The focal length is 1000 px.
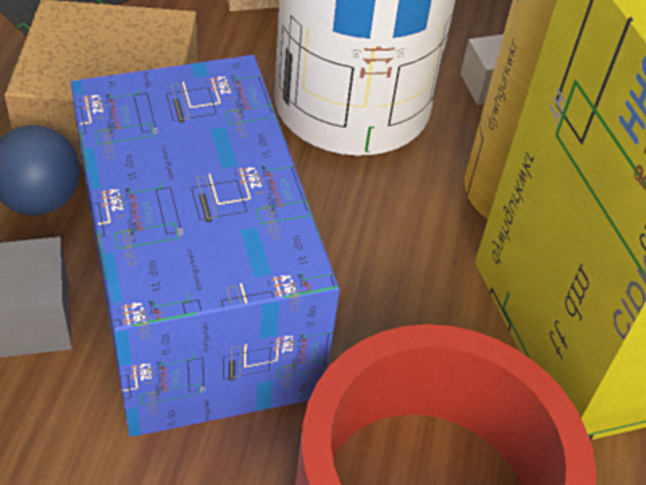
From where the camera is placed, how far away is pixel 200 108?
0.39 m

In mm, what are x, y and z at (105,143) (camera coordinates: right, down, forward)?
(-82, -37, 370)

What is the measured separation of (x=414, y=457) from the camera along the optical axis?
0.38 m

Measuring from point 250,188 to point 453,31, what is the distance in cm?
22.4

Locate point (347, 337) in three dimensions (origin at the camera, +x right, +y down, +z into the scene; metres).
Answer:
(0.010, 0.039, 0.413)

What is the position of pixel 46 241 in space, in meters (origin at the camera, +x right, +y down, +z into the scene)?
(-0.110, 0.000, 0.391)

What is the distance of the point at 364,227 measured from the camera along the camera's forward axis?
1.476ft

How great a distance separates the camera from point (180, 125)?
0.38 m

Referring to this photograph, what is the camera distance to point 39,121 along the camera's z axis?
439mm

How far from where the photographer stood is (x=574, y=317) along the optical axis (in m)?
0.36

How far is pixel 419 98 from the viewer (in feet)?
1.50

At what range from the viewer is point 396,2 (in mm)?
400

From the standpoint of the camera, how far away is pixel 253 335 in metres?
0.34
